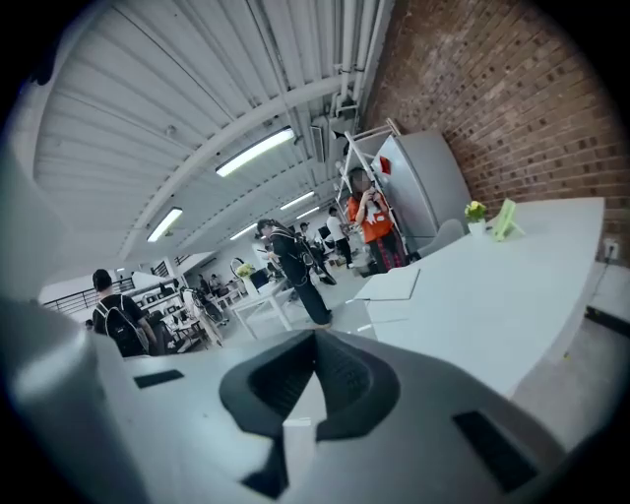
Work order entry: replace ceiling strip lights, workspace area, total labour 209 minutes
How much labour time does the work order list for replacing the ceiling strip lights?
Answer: 209 minutes
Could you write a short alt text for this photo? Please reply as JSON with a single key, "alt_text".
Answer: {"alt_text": "Fisheye view past a dark gripper into a bright workspace with white tables, several people standing around and a brick wall on the right."}
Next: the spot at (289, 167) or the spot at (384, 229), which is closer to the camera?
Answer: The spot at (384, 229)
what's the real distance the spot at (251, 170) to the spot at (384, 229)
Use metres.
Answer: 2.88 metres
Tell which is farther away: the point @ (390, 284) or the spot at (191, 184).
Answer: The spot at (191, 184)
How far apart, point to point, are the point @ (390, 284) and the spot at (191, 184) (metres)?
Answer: 3.25 metres
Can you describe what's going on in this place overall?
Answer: This looks like a busy indoor workspace, seen through a wide fisheye lens. Several people are standing around, including one in an orange top and another wearing a backpack. There are white tables, strip lights on a ribbed ceiling and a small potted plant with yellow flowers.
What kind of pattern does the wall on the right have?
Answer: It has rows of brown bricks, with some darker ones scattered among them.
